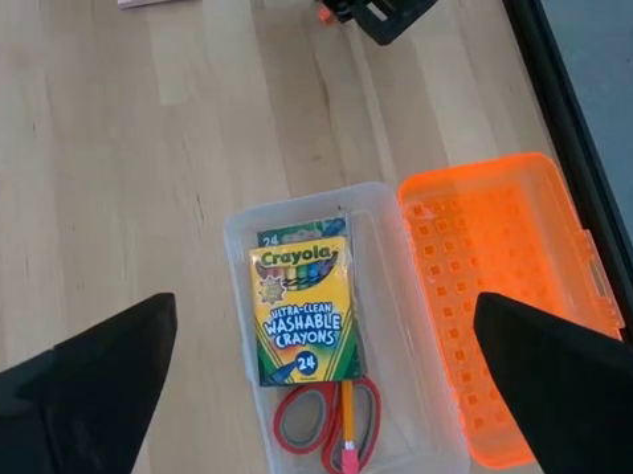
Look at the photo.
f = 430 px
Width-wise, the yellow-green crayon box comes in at 3 in.
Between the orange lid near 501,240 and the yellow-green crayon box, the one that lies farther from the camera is the orange lid.
